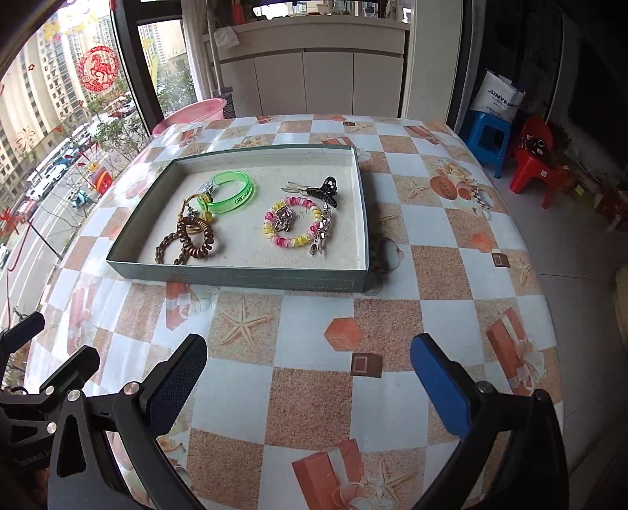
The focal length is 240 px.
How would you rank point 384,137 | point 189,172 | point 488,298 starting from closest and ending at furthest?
point 488,298, point 189,172, point 384,137

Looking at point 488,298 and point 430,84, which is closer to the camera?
point 488,298

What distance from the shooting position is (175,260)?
9.51 inches

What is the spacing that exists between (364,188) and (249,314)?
0.214 meters

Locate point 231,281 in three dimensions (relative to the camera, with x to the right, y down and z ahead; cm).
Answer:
(-7.1, 1.3, 21.7)

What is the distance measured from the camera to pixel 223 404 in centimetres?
16.6

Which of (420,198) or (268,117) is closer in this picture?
(420,198)

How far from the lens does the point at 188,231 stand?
0.869ft

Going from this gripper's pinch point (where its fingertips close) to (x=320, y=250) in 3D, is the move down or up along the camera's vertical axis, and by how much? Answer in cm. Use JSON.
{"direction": "up", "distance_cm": 5.4}

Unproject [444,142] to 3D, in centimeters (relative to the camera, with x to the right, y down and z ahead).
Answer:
(27.5, -25.1, 37.9)

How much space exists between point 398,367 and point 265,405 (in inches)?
4.41

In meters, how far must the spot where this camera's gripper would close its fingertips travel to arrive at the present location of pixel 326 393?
0.075

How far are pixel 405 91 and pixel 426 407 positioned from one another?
1.501m

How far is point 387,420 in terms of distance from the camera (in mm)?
153

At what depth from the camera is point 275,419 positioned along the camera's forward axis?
160 mm

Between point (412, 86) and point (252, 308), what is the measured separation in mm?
1417

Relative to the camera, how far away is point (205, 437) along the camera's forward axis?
5.87 inches

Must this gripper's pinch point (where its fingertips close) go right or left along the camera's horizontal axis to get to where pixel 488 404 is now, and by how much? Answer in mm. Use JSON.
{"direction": "right", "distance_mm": 58}

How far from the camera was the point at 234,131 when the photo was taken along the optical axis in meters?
0.442

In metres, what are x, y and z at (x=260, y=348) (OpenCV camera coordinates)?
(-0.040, 0.068, 0.193)

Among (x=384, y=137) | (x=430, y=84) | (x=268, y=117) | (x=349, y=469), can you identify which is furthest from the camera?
(x=430, y=84)

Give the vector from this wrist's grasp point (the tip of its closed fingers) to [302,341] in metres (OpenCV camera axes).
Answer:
(-0.006, 0.025, 0.067)

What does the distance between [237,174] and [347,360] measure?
0.276m

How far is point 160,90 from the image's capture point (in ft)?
2.902

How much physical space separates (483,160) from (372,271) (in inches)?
65.52

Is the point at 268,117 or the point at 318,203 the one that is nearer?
the point at 318,203

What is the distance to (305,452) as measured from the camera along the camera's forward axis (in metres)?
0.144
